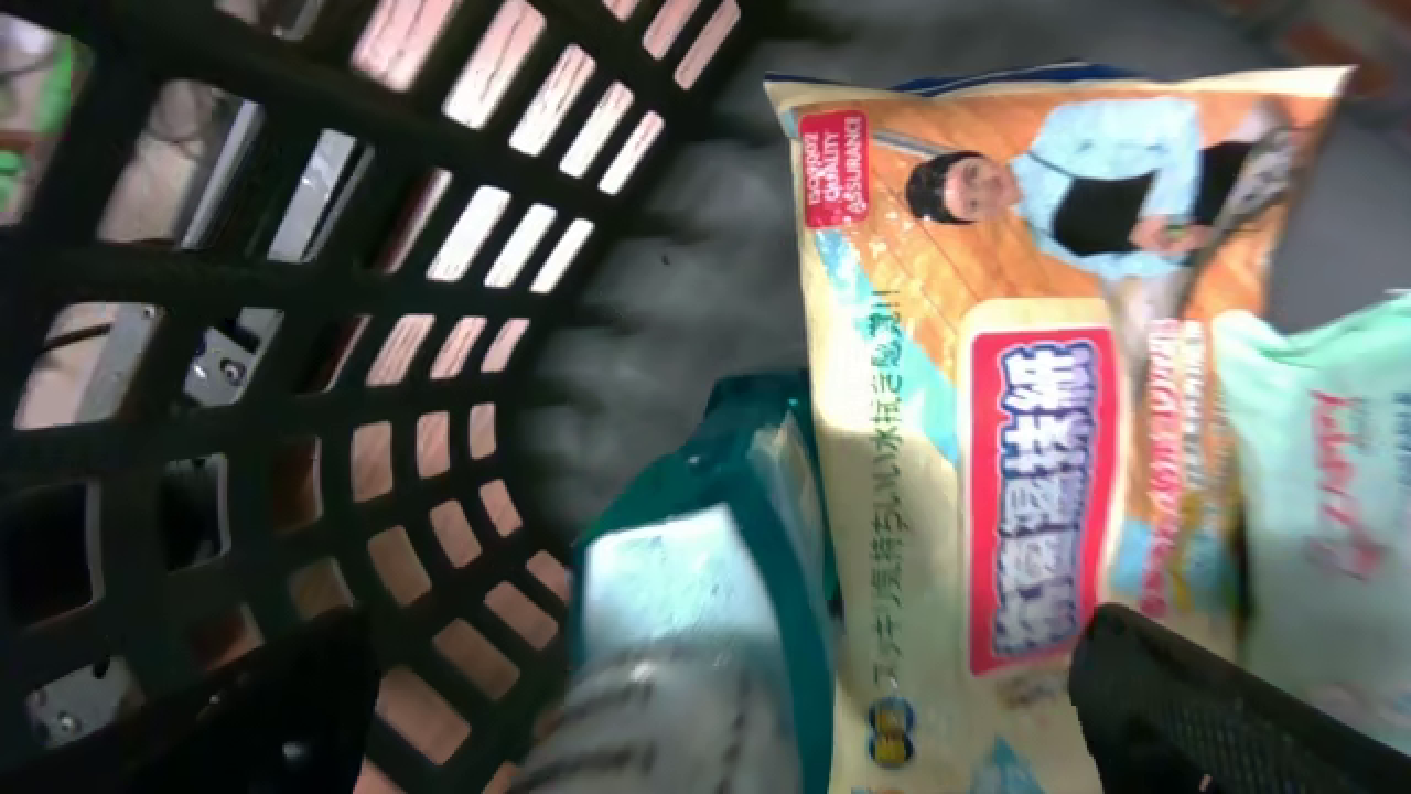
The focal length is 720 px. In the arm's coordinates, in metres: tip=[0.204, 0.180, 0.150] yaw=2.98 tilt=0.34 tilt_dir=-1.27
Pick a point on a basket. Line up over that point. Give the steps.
Basket: pixel (263, 331)
Spot straight below the gripper: (704, 651)
Error right in the image ~ -0.088 m
Error up in the image ~ 0.039 m
Image right, in the arm's axes = (cos(yaw), sin(yaw)) = (cos(2.98), sin(2.98)) = (-0.987, 0.161)
Image up, in the arm's axes = (-sin(yaw), cos(yaw)) = (-0.161, -0.987)
Move = error right * image right + error up * image up = -0.088 * (-0.987, 0.161) + 0.039 * (-0.161, -0.987) = (0.081, -0.053) m
Goal = tip + move = (0.204, 0.180) + (0.081, -0.053) = (0.285, 0.127) m
Length of the move = sqrt(0.081**2 + (-0.053)**2) = 0.097 m
Lined up before the move (within 0.02 m)? 0.097 >= 0.02, so no
